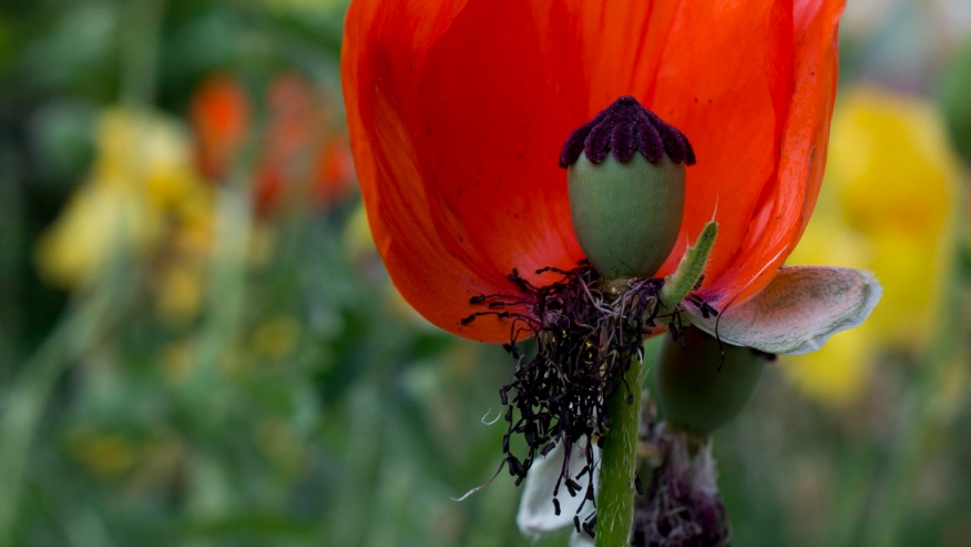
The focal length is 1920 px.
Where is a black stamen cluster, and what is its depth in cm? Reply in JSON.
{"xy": [571, 365], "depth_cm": 28.9}
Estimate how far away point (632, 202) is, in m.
0.283
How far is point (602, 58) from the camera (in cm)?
30.8
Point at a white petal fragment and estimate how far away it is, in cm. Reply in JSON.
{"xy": [796, 309], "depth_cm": 28.1}
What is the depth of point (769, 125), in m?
0.294
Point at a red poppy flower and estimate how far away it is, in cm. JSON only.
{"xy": [573, 52], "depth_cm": 30.9}
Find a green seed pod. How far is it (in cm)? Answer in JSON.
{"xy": [626, 189], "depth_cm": 28.2}
